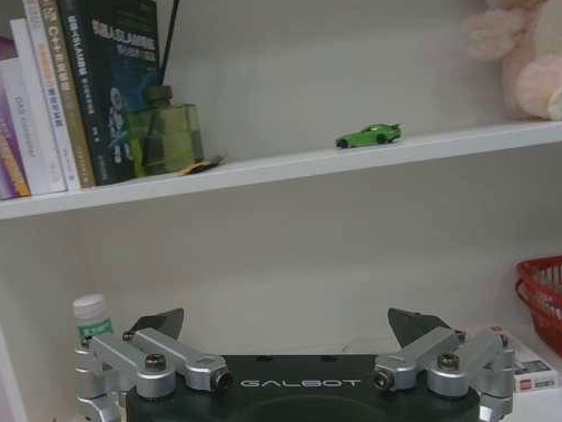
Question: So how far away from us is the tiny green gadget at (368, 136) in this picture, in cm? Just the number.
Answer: 54.6

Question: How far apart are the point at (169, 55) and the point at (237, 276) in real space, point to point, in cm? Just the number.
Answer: 38.2

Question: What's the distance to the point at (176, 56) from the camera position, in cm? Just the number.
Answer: 69.2

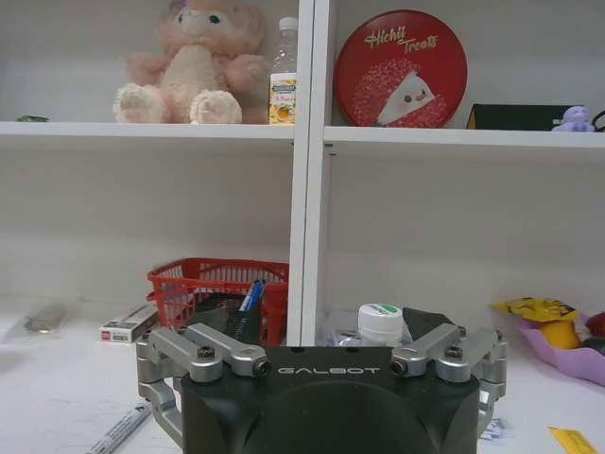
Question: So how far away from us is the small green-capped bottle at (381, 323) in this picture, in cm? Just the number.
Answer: 26.2

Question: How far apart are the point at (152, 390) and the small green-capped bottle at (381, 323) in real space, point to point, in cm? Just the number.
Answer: 15.9

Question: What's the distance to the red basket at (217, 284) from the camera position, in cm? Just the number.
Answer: 56.7

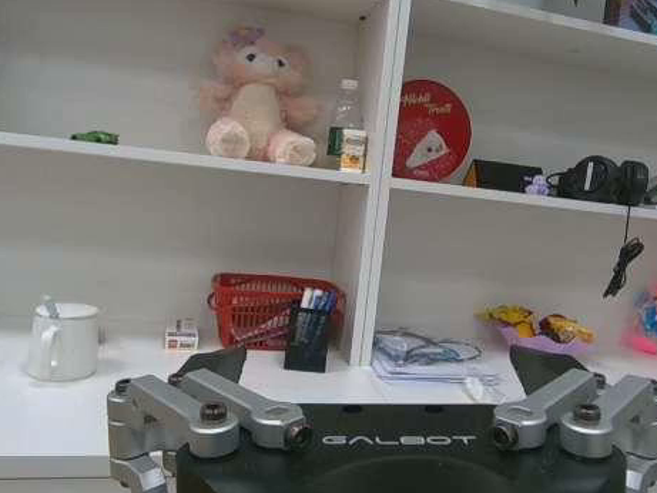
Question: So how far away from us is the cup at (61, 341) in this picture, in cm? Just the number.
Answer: 80.1

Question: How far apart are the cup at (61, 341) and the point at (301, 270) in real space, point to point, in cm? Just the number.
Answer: 53.5

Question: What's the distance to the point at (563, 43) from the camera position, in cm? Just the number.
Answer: 112.4

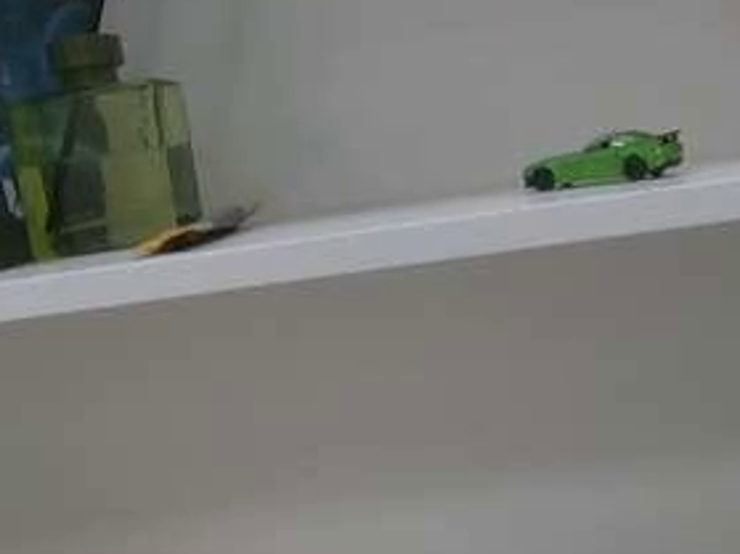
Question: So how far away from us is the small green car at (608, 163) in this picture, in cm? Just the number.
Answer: 52.7

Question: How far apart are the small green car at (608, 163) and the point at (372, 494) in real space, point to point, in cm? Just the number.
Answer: 31.3

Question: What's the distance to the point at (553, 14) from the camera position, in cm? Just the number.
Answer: 67.9

